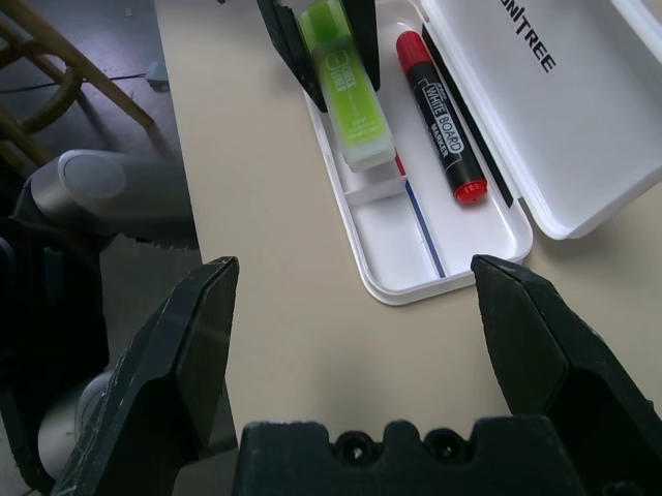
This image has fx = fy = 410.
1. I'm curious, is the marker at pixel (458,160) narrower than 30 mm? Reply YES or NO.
YES
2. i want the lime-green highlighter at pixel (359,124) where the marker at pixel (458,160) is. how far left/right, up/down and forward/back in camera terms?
53 mm to the right, 16 mm down and 11 mm forward
